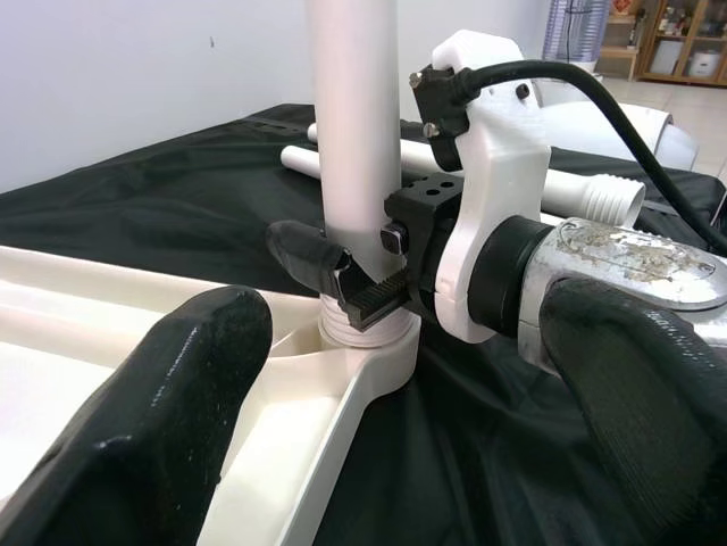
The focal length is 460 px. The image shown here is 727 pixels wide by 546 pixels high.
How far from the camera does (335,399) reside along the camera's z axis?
25.1 centimetres

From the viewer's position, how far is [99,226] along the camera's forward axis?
46.9cm

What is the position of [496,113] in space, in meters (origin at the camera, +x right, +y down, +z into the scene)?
(0.047, -0.057, 0.168)

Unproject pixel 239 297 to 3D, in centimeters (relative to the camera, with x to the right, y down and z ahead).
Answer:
(-2.5, 0.5, 9.0)

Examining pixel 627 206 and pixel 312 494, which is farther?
pixel 627 206

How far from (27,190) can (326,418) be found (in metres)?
0.493

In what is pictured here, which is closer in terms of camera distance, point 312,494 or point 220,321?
point 220,321

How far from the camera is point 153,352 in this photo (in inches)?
2.68

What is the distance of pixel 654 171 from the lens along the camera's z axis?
0.197 meters

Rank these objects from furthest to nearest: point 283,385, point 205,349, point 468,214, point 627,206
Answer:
1. point 627,206
2. point 283,385
3. point 468,214
4. point 205,349

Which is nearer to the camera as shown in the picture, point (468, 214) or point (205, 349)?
point (205, 349)

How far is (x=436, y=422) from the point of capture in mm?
261

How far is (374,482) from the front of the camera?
0.231m

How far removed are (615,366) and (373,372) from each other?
182 millimetres

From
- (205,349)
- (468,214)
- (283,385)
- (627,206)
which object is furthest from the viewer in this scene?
(627,206)

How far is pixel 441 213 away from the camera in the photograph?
0.633 feet

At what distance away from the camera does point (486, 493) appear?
0.224 m

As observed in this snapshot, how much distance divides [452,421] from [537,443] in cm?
4.6

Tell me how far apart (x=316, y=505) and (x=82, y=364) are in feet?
0.585

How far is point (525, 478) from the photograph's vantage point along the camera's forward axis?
0.231 m

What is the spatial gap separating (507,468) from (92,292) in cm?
31.1

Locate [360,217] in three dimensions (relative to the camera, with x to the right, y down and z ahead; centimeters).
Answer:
(-0.4, -2.6, 22.6)
